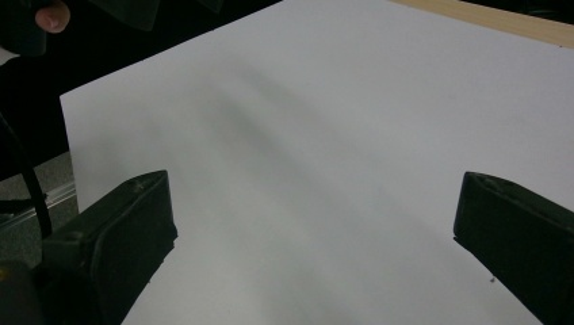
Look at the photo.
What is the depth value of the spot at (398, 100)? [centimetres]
30.0 centimetres
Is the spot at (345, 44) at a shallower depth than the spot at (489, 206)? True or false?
False
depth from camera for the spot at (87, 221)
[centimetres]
6.0 centimetres
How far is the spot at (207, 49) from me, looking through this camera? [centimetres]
45.5 centimetres
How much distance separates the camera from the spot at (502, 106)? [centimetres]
27.0 centimetres
